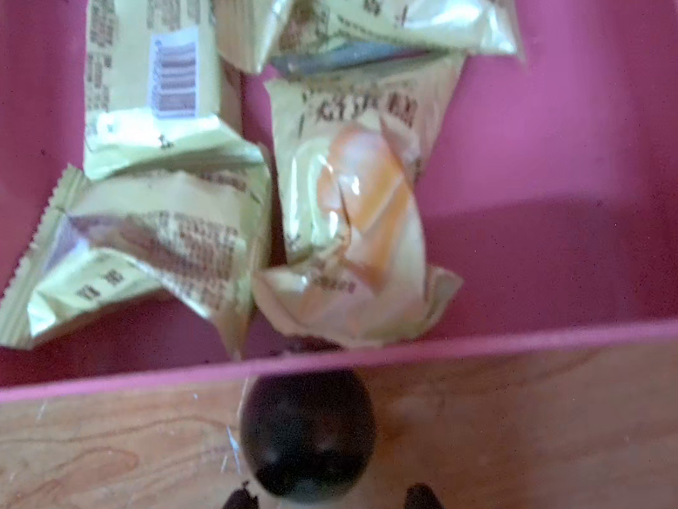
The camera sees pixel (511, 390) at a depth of 11.0 centimetres.
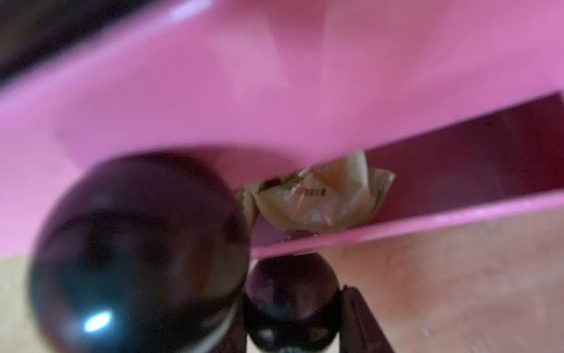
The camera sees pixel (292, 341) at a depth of 8.3 centimetres.
